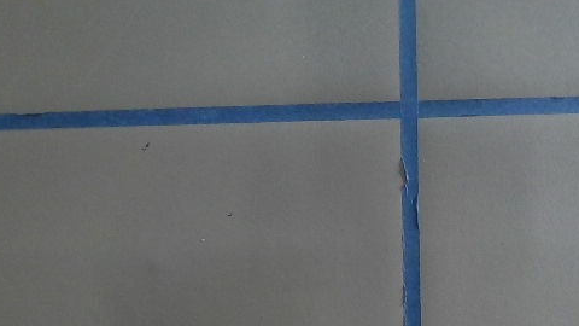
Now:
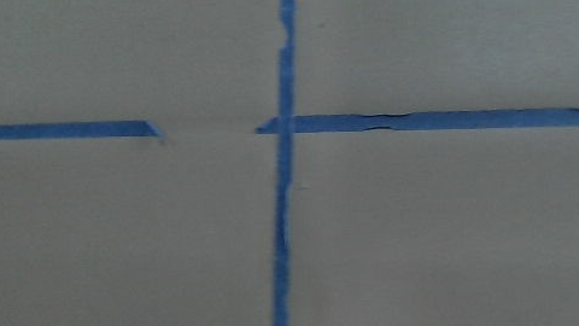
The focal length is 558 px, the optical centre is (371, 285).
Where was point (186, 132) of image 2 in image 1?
out of view
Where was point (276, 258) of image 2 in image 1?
out of view
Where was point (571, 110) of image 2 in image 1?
[13, 116]
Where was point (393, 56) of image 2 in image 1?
out of view
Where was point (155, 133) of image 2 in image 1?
out of view
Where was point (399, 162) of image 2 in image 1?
out of view
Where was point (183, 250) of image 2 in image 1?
out of view
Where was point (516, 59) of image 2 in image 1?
out of view
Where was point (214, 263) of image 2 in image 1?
out of view
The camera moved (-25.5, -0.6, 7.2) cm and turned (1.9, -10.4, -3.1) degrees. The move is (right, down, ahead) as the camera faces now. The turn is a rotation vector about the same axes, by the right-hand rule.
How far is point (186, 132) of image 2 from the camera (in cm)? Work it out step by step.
In image 1: out of view, so can't triangulate
Depth ~ 34.3 cm
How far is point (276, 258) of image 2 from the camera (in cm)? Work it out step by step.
In image 1: out of view, so can't triangulate
Depth ~ 33.1 cm
